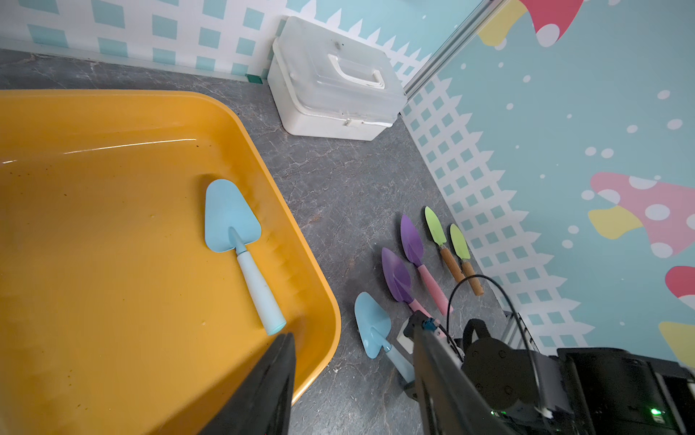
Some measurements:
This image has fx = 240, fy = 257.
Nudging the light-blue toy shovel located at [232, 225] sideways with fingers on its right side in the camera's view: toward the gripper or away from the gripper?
away from the gripper

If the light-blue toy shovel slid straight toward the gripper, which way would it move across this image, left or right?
right

